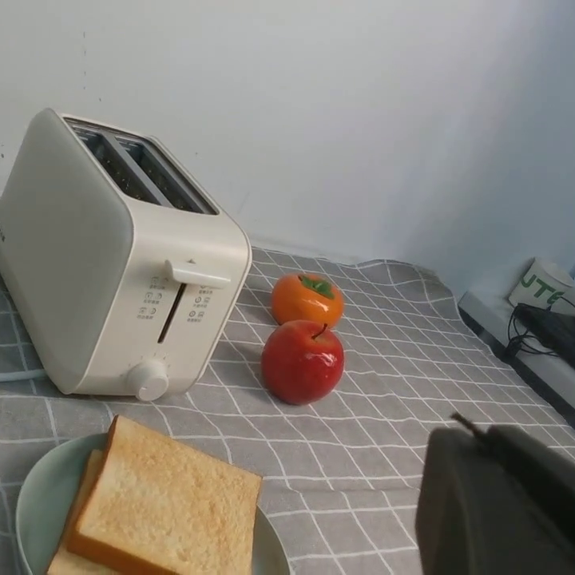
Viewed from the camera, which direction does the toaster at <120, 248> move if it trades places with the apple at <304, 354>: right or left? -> right
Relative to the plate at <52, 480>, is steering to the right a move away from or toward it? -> away from
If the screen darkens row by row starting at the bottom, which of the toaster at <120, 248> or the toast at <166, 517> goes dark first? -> the toast
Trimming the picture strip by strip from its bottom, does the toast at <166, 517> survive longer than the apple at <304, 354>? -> no
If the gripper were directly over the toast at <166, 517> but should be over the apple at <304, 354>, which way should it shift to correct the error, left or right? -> right
